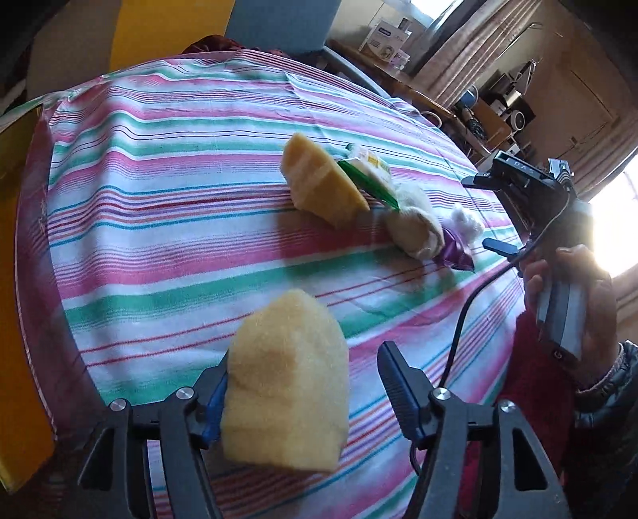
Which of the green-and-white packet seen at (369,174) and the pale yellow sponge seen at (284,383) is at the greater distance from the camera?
The green-and-white packet.
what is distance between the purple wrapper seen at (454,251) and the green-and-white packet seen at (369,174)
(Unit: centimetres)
11.0cm.
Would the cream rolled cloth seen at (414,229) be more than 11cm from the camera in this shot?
Yes.
